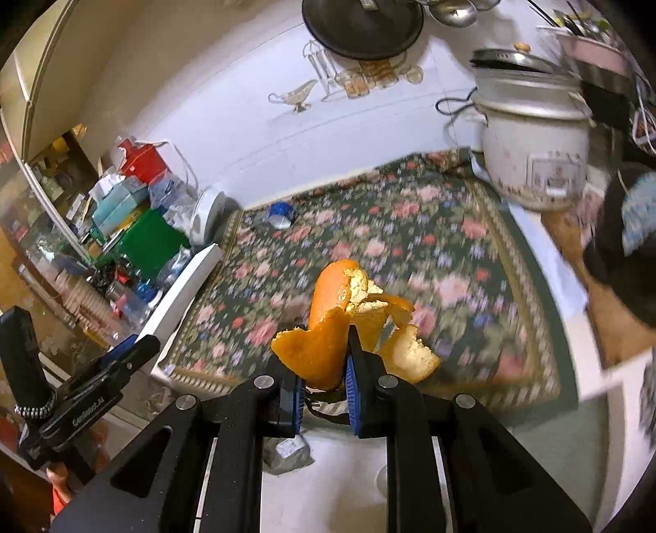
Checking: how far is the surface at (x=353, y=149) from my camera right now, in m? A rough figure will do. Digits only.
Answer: 0.57
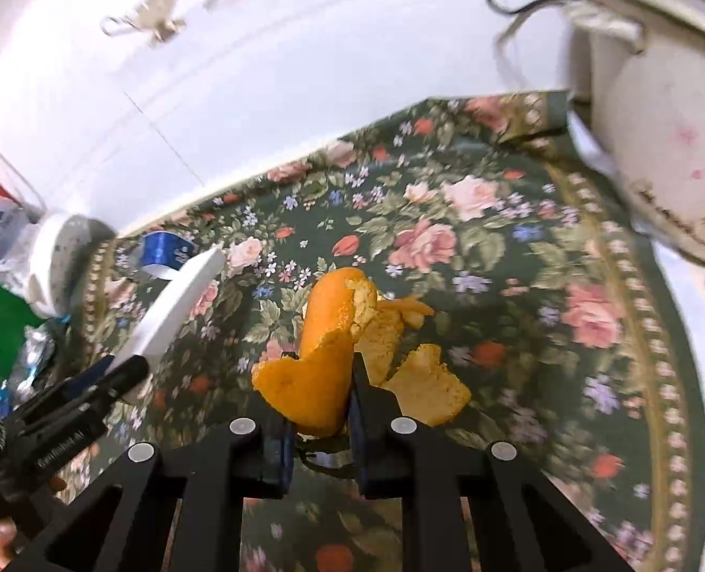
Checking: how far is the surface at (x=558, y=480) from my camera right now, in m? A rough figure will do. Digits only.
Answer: 0.15
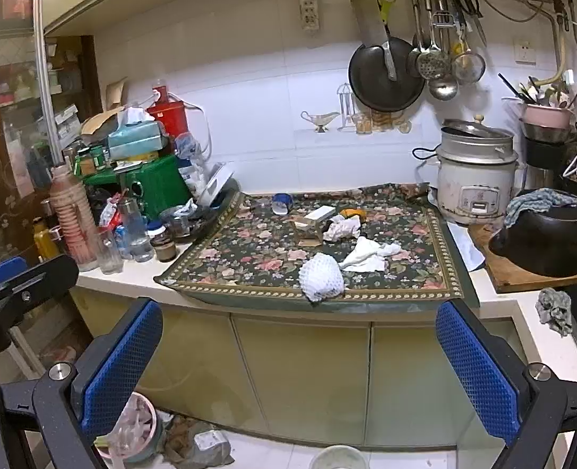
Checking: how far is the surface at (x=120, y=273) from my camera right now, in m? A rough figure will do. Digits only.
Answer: 0.85
